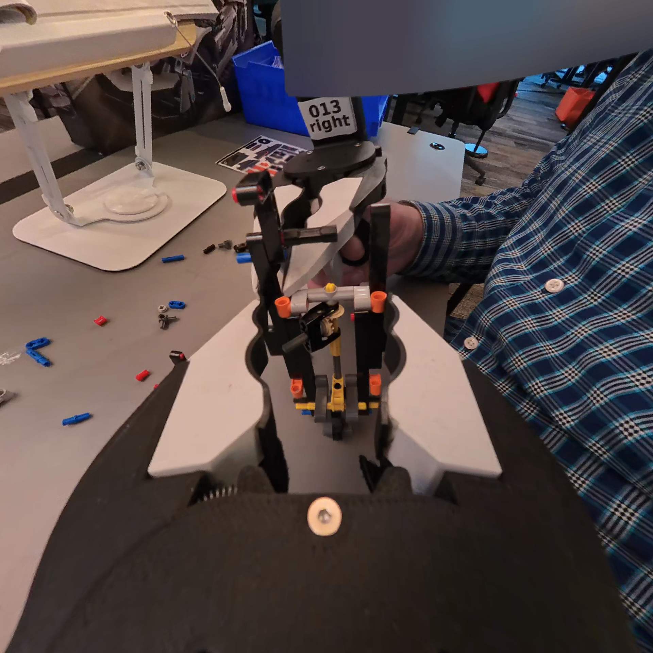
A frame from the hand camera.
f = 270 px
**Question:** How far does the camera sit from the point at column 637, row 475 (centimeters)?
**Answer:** approximately 13.1 cm

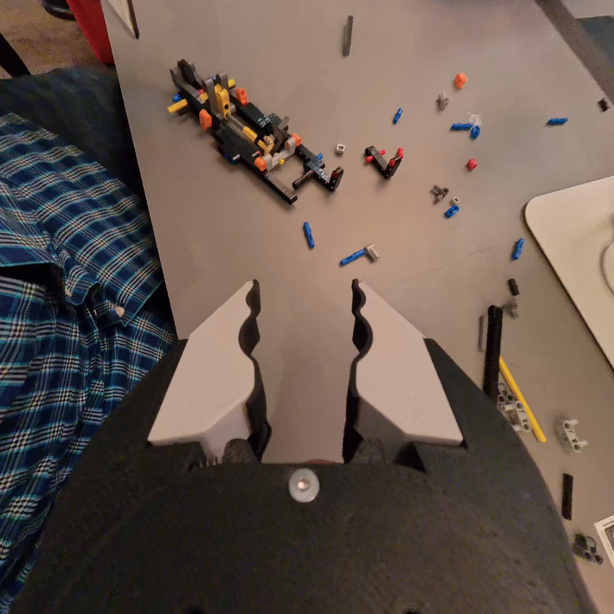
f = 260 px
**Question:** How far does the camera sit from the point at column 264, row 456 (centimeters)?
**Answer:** approximately 18.7 cm

